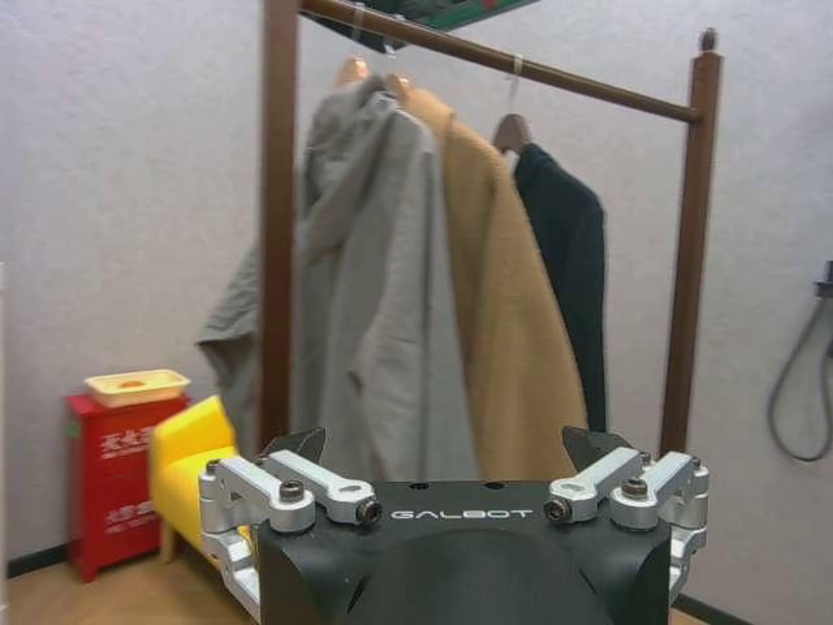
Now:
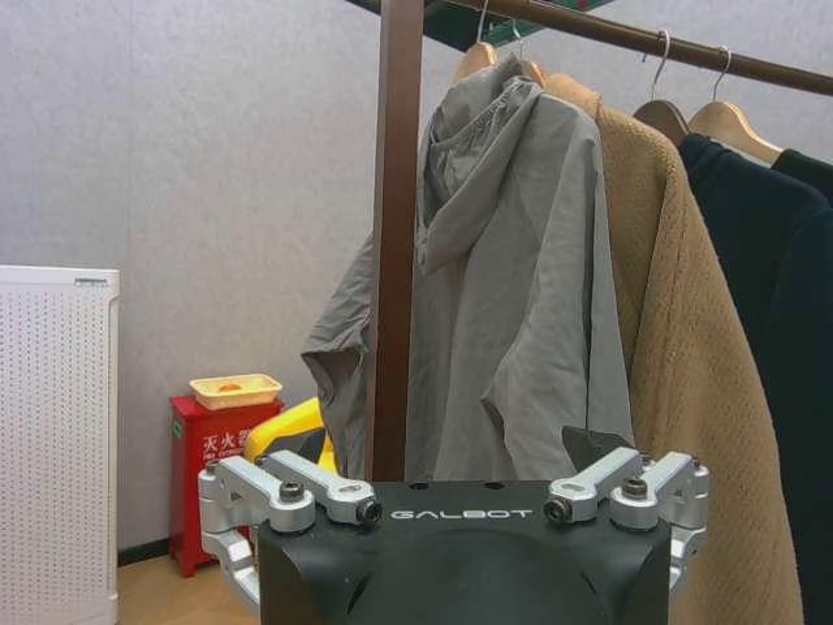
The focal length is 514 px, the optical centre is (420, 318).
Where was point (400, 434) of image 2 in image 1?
[287, 410]
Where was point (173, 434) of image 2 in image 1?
[69, 433]
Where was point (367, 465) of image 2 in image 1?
[257, 440]
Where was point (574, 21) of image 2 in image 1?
[438, 41]
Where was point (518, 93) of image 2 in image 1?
[379, 107]
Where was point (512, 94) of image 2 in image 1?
[373, 108]
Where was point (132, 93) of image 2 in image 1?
[9, 71]
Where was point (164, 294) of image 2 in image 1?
[56, 288]
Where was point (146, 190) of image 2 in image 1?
[31, 178]
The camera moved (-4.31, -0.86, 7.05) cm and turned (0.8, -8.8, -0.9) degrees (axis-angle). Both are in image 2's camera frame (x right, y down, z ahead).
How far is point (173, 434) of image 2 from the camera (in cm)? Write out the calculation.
In image 1: (69, 433)
Lens distortion: small
With the camera's turn undone = (69, 433) rotated by (-0.8, 8.8, 0.9) degrees = (172, 426)
Parallax in y = 426 - 434 = -8 px, too small to triangulate
Depth by eye ≈ 178.4 cm
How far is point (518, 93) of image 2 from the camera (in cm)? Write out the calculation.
In image 1: (379, 107)
Lens distortion: small
With the camera's turn undone = (379, 107) rotated by (-0.8, 8.8, 0.9) degrees = (461, 115)
Parallax in x = 461 - 518 = -57 px
Pixels from centre = 461 - 420 = 41 px
Depth = (focal length × move right - pixels from centre × move ahead) / parallax = (514 × (-4.31) - 41 × 7.05) / (-57) = (-2215.34 - 289.05) / (-57) = -2504.39 / (-57) = 43.9 cm
